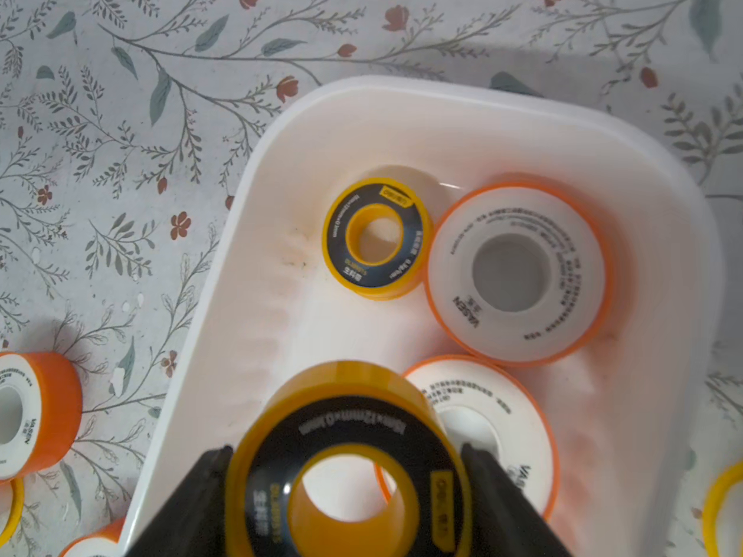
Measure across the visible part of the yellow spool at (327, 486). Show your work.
True size ~ 4.8 cm
Edge pixels: (226, 486), (468, 486)
Apparent size = 468 - 226 = 242 px
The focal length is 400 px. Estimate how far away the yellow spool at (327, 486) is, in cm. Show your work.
Distance = focal length * true size / apparent size = 400 * 4.8 / 242 = 7.9 cm
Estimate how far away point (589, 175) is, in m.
0.150
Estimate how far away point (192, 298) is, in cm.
24.7
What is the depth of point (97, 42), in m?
0.311
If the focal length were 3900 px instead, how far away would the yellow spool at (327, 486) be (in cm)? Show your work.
Distance = focal length * true size / apparent size = 3900 * 4.8 / 242 = 77.4 cm
